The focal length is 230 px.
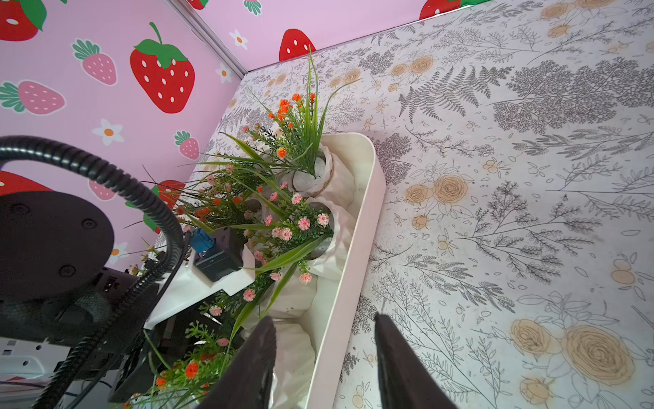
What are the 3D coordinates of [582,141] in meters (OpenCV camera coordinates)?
(0.282, -0.060, 0.249)

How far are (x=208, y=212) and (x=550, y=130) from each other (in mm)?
422

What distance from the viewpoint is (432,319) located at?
0.838 ft

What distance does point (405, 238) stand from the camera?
0.305 m

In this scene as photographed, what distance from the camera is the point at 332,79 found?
1.760 feet

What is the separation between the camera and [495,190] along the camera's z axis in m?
0.273

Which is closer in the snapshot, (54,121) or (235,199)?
(235,199)

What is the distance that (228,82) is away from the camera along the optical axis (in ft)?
2.778

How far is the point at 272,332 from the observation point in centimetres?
9.2

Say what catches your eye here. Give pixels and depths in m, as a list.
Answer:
- potted gypsophila [304,225]: 0.210 m
- orange-flowered pot [329,177]: 0.320 m
- storage box [369,184]: 0.275 m
- floral tablecloth [512,229]: 0.250 m

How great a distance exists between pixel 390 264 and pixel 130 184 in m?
0.276

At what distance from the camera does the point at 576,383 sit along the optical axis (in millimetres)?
188

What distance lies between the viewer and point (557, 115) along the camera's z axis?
27.0cm

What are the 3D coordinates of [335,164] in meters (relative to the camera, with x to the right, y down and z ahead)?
(0.018, -0.048, 0.330)

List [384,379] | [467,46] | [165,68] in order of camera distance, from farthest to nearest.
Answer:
[165,68] > [467,46] > [384,379]

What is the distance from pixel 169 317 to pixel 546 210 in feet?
1.254

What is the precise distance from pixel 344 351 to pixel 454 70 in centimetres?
42.0
